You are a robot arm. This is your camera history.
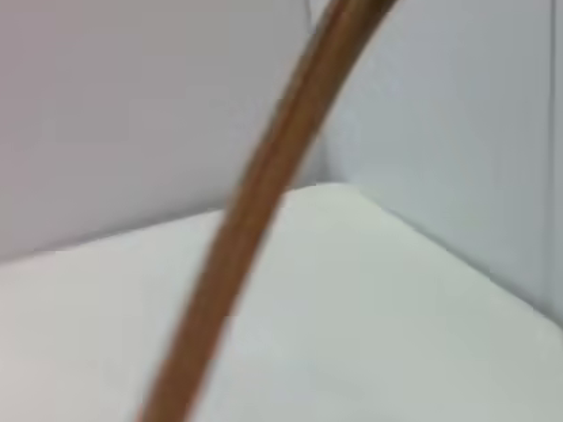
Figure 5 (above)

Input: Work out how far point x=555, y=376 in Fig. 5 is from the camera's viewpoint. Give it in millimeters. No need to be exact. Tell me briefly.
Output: Maybe 531 mm.
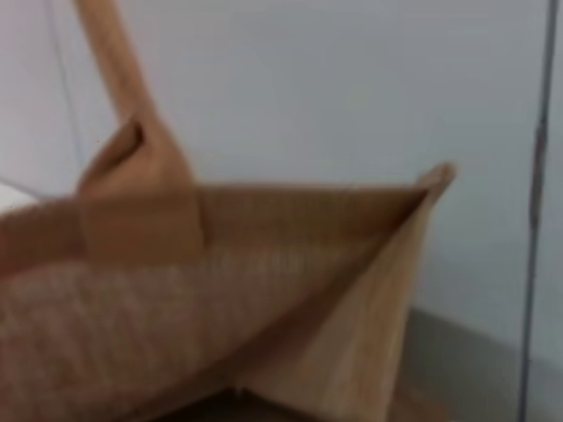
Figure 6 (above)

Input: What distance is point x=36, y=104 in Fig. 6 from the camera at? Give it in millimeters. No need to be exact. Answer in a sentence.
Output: That's 682 mm.
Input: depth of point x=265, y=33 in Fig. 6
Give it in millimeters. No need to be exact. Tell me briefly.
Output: Roughly 471 mm from the viewpoint.
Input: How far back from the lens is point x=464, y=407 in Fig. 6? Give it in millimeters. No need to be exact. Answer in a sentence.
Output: Point x=464, y=407 in Fig. 6 sits about 473 mm away.
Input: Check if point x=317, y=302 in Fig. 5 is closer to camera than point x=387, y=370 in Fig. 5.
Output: no
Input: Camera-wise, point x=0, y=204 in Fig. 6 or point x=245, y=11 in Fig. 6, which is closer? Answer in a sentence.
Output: Point x=245, y=11 in Fig. 6 is nearer the lens.
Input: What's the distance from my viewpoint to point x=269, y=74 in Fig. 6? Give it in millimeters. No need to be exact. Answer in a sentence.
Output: I'd estimate 480 mm.
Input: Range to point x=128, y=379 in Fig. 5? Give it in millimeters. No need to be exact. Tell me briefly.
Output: Around 617 mm.
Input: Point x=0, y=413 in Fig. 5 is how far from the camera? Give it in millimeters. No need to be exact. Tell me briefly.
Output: Roughly 601 mm.
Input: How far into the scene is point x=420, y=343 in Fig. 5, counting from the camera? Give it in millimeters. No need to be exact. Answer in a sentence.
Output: That's 590 mm.
